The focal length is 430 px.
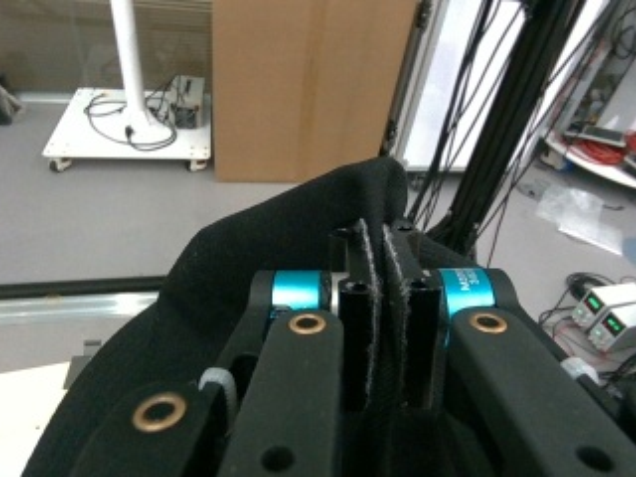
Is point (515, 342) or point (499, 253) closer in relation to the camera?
point (515, 342)

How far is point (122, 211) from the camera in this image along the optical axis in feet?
5.582

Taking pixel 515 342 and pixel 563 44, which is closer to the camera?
pixel 515 342

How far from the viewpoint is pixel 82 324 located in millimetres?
1332

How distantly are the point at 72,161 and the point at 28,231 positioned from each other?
45.2 cm

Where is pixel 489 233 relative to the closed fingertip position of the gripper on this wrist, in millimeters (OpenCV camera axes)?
(778, -29, 1852)

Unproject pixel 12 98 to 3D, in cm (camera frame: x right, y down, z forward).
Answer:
(-147.4, -67.8, 209.8)

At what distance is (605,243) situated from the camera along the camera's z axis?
6.603 feet

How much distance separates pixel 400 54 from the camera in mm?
1712

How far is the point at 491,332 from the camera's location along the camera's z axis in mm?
67

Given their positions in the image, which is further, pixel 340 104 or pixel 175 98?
pixel 175 98

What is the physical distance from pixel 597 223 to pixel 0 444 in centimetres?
242.4

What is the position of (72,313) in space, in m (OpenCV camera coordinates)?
(-0.764, 0.232, 1.353)

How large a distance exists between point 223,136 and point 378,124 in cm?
67.1

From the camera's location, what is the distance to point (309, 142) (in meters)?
1.895

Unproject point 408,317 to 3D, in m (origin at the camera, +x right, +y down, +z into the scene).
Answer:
(0.017, 0.014, 0.079)

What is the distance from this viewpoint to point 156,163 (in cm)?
196.5

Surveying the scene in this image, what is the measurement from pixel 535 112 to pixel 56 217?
1646 millimetres

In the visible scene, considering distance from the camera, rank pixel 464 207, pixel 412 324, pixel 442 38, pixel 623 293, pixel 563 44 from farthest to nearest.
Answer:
pixel 442 38 > pixel 623 293 > pixel 464 207 > pixel 563 44 > pixel 412 324

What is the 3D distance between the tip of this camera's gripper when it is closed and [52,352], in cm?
141.7

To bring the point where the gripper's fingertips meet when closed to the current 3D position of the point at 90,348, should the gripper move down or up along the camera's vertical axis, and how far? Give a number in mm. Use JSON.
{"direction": "down", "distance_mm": 144}

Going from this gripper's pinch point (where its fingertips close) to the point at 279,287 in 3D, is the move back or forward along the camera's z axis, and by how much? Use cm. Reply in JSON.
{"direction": "back", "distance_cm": 2.5}

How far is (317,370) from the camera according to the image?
0.197 feet

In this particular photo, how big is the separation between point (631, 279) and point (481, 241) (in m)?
0.654

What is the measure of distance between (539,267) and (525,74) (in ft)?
3.406

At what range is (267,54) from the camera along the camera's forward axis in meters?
1.632

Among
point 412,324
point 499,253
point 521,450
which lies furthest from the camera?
point 499,253
